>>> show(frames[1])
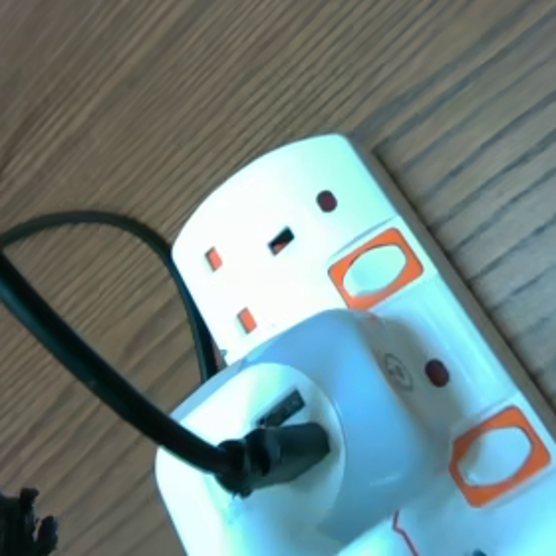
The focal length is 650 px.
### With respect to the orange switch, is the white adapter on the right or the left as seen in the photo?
left

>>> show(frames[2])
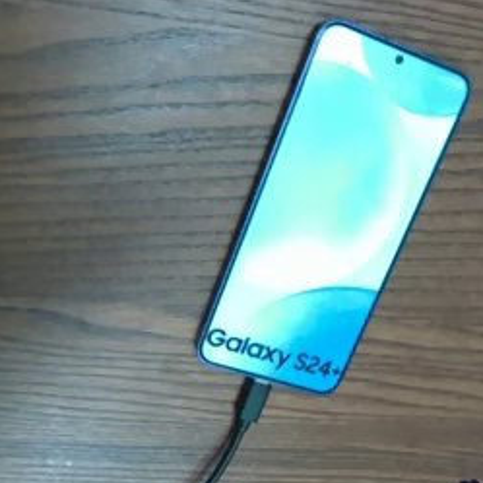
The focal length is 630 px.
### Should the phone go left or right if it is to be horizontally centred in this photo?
left

